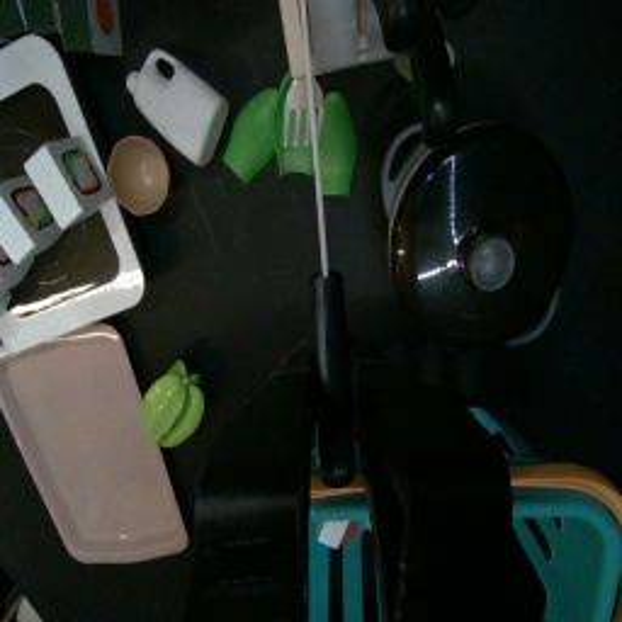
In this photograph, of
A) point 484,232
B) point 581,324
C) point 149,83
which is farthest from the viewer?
point 581,324

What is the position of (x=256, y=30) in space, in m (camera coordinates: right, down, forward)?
(-0.037, -0.145, 0.260)

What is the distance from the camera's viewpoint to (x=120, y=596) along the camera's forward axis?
0.439 metres

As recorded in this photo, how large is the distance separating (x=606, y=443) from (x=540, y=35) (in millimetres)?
261

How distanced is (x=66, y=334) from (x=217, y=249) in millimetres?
152

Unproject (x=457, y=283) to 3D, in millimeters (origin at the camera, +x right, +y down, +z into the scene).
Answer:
(91, -14, 236)

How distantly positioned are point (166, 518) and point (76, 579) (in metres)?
0.142

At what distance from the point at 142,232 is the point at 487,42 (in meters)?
0.276

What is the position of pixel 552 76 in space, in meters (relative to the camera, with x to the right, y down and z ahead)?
(0.165, -0.120, 0.257)

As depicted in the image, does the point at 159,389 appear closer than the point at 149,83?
No

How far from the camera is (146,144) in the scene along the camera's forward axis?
0.264 metres

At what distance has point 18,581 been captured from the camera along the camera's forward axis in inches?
17.49

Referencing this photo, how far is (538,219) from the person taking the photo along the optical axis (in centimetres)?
22.4

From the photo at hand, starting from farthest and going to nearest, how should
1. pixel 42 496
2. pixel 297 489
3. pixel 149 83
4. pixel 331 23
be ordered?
1. pixel 42 496
2. pixel 149 83
3. pixel 331 23
4. pixel 297 489

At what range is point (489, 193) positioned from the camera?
220mm

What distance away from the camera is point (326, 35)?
0.541ft

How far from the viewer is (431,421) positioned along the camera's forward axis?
3.30 inches

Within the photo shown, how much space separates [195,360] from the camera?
34.2 centimetres

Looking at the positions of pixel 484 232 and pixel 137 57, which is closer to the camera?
pixel 484 232

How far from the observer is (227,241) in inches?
12.11

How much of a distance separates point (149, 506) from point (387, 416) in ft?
1.256

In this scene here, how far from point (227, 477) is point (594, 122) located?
31.0 centimetres

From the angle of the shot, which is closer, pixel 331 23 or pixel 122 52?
pixel 331 23
